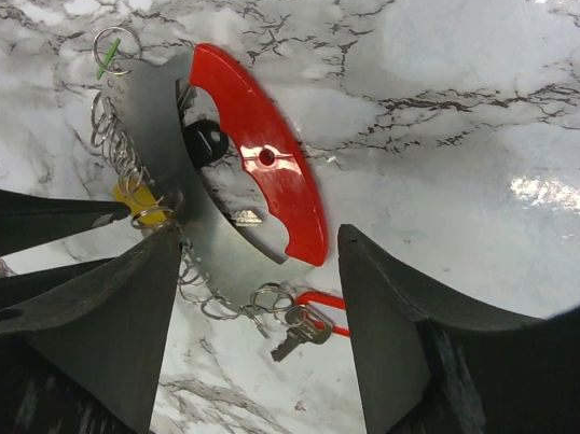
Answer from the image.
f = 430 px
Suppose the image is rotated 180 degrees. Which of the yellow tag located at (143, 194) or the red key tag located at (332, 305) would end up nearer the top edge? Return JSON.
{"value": "the red key tag"}
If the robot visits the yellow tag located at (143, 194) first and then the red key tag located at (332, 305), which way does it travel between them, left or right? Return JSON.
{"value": "right"}
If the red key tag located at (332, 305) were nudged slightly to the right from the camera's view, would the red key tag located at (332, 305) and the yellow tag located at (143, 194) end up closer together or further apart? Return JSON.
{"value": "further apart"}
